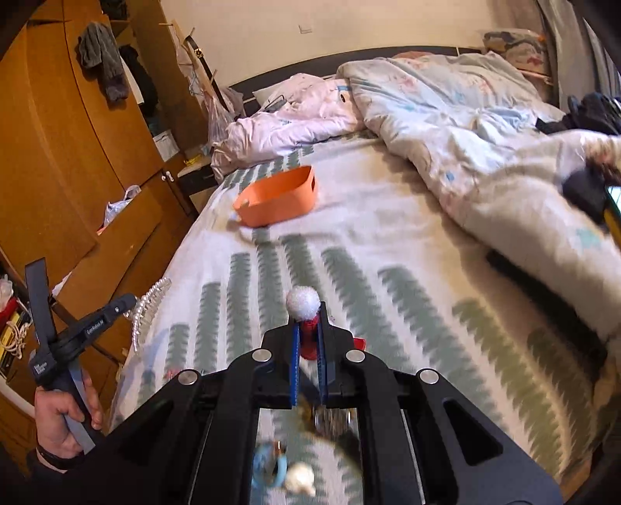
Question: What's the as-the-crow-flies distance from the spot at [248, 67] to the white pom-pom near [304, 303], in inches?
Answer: Approx. 72.9 inches

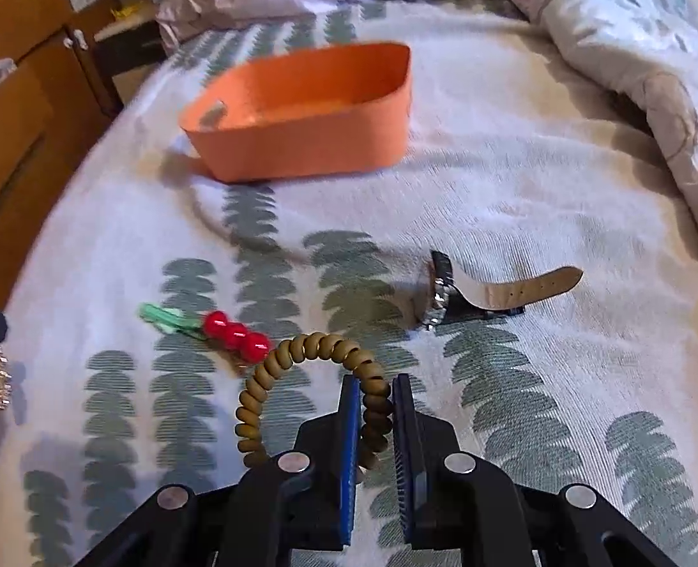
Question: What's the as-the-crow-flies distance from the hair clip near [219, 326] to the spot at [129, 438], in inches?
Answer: Approx. 3.8 inches

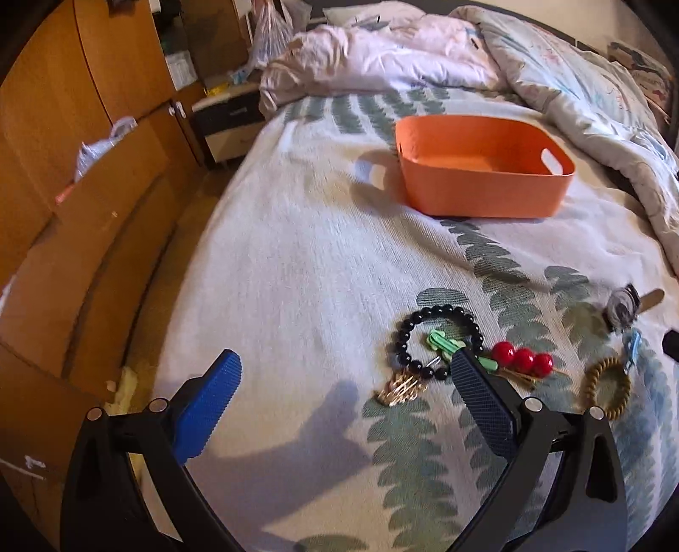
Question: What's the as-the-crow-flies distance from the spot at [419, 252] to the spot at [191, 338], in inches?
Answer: Approx. 8.8 inches

